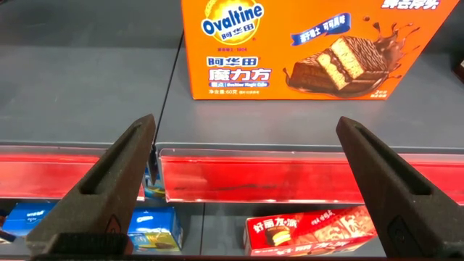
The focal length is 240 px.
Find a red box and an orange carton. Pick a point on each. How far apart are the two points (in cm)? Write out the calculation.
Red box: pixel (324, 232), depth ≈ 44.2 cm
Orange carton: pixel (291, 49), depth ≈ 18.1 cm
Offset across the image ≈ 28.4 cm
Depth offset = 44.2 - 18.1 = 26.1 cm
Straight-line distance = √(offset across the image² + depth offset²) = √(28.4² + 26.1²) = 38.6 cm
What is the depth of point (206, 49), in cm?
17.8
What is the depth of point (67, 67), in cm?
24.6
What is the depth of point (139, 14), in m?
0.311
